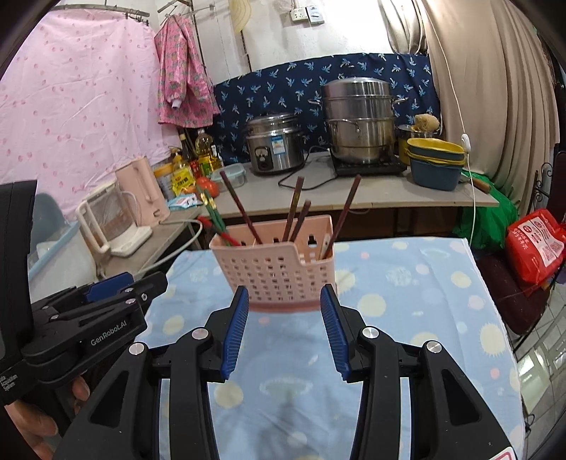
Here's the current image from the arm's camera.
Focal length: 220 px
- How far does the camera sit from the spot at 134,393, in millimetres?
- 41 millimetres
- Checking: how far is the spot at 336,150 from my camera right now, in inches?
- 30.7 inches
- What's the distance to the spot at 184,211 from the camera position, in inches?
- 28.1 inches
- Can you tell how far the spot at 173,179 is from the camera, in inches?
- 33.9 inches
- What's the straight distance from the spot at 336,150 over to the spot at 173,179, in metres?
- 0.703 metres
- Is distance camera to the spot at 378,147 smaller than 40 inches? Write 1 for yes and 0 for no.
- 1
